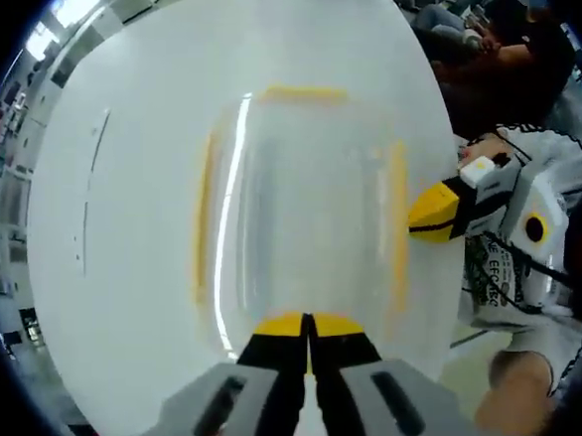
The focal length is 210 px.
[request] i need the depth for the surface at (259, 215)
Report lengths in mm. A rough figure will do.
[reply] 205
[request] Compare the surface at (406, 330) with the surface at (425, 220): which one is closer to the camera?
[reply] surface at (425, 220)
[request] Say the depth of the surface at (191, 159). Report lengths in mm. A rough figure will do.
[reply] 215
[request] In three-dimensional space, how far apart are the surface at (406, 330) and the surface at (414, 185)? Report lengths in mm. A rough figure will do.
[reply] 163
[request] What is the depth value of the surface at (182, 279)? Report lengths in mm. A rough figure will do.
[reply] 203
